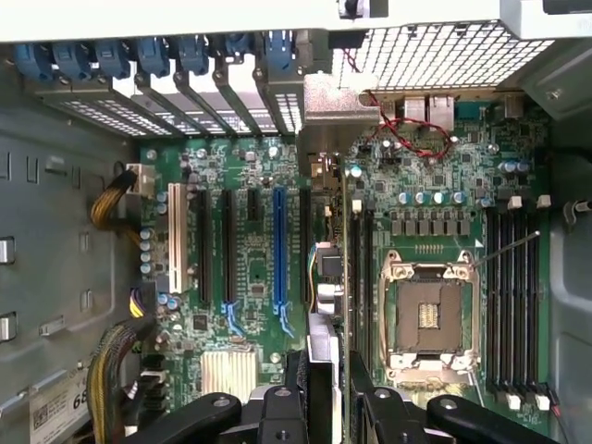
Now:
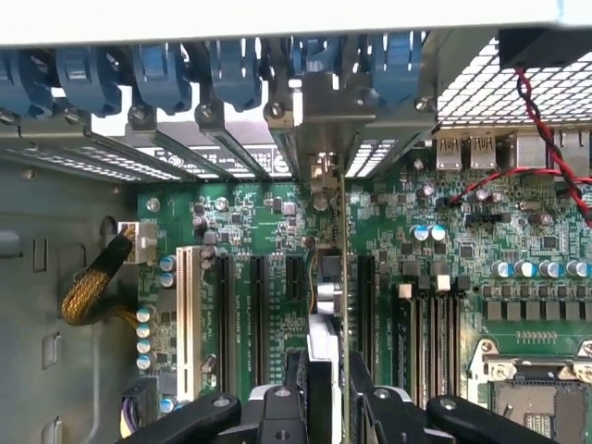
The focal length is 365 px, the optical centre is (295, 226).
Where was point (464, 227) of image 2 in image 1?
[378, 169]
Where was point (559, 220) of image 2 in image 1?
[446, 163]
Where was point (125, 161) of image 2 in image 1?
[133, 114]
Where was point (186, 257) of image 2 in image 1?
[175, 190]
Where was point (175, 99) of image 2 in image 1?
[160, 68]
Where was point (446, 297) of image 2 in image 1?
[363, 219]
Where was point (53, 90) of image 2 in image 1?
[91, 64]
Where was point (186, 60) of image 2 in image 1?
[166, 46]
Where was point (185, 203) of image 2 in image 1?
[175, 153]
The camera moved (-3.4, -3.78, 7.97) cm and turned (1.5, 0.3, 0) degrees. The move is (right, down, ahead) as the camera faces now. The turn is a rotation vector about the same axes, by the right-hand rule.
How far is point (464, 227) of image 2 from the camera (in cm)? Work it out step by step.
Same point in image 1: (378, 169)
Lens distortion: small
Corrected for the turn = (378, 169) rotated by (-1.5, -0.3, 0) degrees = (376, 179)
Parallax in x = 376 - 464 = -88 px
Pixels from centre = 376 - 295 = 81 px
Depth = (focal length * move right - pixels from centre * move ahead) / parallax = (365 * (-3.4) - 81 * 7.97) / (-88) = (-1241 - 645.57) / (-88) = -1886.57 / (-88) = 21.4 cm
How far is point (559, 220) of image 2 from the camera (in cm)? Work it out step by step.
Same point in image 1: (446, 163)
Lens distortion: small
Corrected for the turn = (446, 163) rotated by (-1.5, -0.3, 0) degrees = (443, 173)
Parallax in x = 443 - 559 = -116 px
Pixels from centre = 443 - 295 = 148 px
Depth = (focal length * move right - pixels from centre * move ahead) / parallax = (365 * (-3.4) - 148 * 7.97) / (-116) = (-1241 - 1179.56) / (-116) = -2420.56 / (-116) = 20.9 cm
